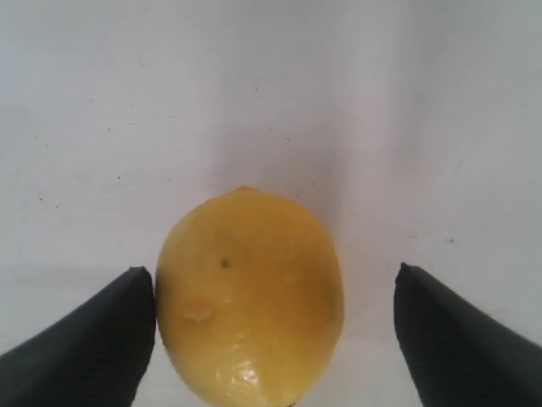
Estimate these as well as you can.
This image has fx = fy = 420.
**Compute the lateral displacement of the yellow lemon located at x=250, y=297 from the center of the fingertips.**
0.6 cm left

